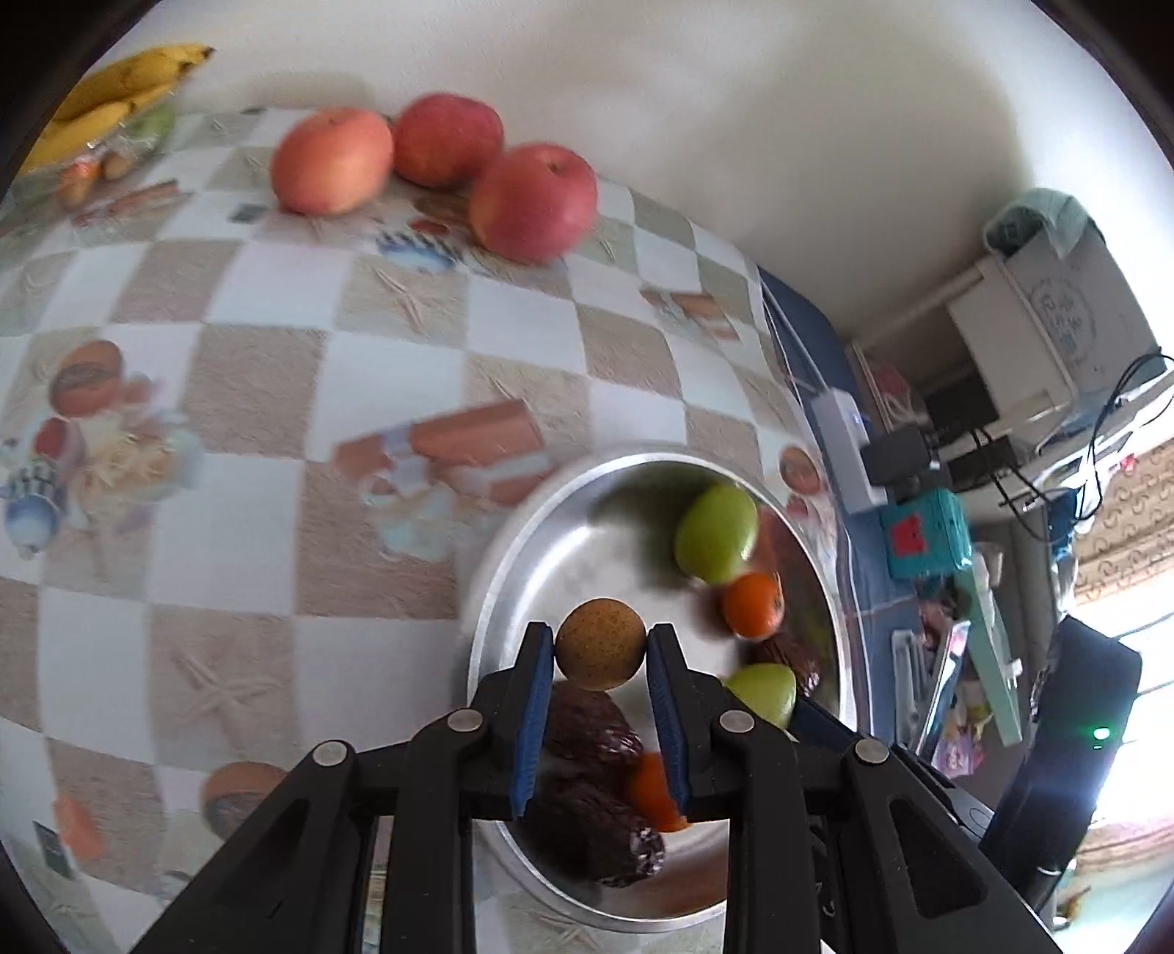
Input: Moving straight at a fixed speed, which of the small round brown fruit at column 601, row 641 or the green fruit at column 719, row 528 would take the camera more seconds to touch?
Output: the green fruit
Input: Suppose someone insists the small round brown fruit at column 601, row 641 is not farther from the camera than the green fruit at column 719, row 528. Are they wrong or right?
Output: right
